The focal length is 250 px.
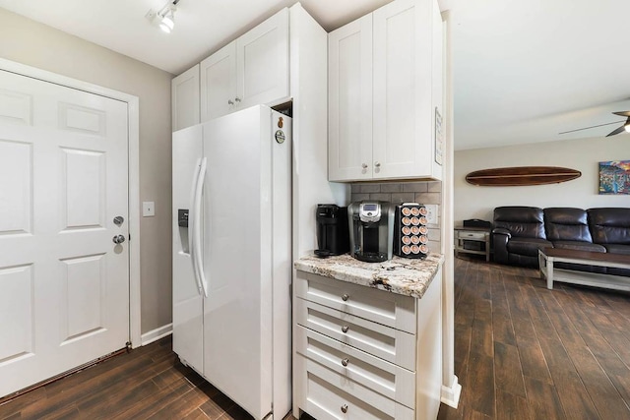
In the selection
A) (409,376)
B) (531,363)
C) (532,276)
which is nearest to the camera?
(409,376)

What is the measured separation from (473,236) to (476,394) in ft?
13.7

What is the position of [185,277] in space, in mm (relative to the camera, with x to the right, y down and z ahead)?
(-864, 453, 1661)

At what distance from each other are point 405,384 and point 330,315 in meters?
0.41

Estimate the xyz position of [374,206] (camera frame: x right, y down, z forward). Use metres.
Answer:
(0.32, -0.02, 1.34)

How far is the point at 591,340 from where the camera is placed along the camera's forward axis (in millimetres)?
2188

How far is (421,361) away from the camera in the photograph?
105 cm

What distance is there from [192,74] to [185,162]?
2.86ft

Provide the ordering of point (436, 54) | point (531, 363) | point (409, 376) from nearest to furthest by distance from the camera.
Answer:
point (409, 376) → point (436, 54) → point (531, 363)

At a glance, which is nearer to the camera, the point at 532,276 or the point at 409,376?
the point at 409,376

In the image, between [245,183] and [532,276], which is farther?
[532,276]

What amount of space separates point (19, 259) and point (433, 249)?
2.57 metres

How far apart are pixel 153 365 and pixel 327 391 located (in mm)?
1395

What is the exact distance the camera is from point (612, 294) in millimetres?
3268

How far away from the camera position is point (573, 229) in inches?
176

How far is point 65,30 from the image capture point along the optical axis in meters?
1.67

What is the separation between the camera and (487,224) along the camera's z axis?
5.30 m

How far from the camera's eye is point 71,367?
5.71 feet

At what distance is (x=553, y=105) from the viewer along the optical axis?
317cm

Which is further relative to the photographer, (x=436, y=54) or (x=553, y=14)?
(x=553, y=14)

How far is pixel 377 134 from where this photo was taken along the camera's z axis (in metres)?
1.42

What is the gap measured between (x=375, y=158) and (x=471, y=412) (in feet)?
5.16

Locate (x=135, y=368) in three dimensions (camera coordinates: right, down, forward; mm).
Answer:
(-1295, 1143, 1795)
